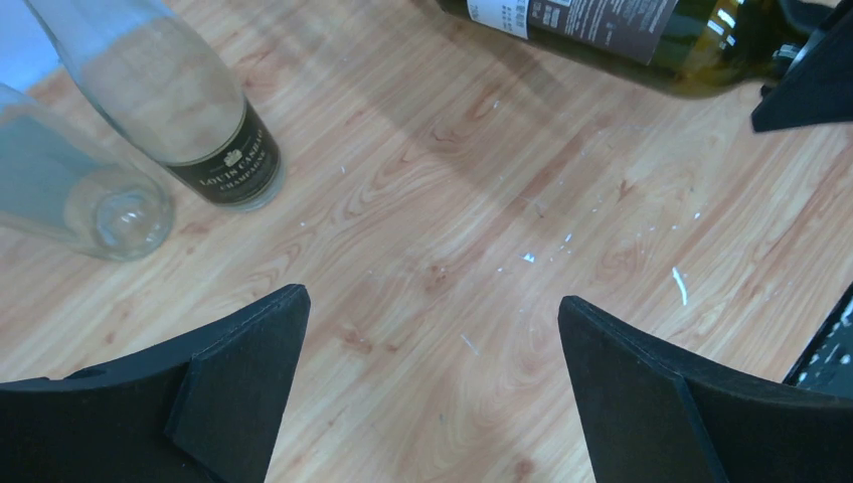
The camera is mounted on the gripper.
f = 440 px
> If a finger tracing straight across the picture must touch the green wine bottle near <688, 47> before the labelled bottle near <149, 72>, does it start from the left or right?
right
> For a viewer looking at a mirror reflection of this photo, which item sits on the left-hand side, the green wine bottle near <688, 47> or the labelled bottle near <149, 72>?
the green wine bottle
